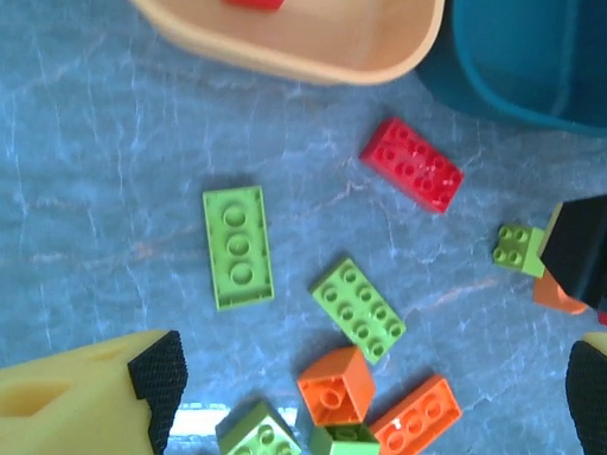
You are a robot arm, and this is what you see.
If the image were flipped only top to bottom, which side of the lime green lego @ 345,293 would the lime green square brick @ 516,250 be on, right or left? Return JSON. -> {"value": "right"}
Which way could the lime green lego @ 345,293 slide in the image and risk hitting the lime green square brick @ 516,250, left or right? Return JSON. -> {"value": "right"}
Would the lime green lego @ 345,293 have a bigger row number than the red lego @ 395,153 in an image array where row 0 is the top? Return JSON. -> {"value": "yes"}
